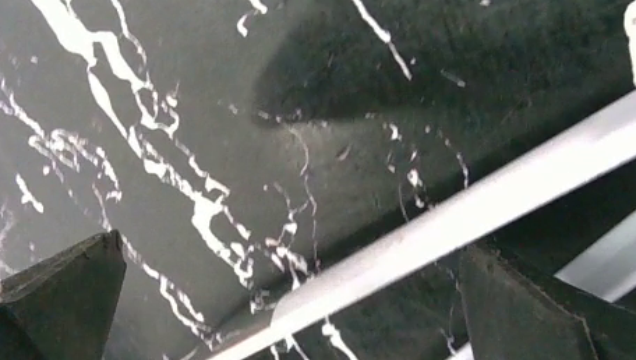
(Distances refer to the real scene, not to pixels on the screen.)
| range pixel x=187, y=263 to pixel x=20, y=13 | 10 centimetres. |
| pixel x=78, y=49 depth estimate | 18 centimetres. |
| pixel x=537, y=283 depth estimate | 11 centimetres. |
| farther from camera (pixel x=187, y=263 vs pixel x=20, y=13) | Pixel x=187, y=263. |
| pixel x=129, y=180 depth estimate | 20 centimetres. |
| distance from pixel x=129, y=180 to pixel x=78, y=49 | 5 centimetres. |
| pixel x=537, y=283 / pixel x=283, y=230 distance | 9 centimetres. |
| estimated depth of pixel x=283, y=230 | 18 centimetres. |
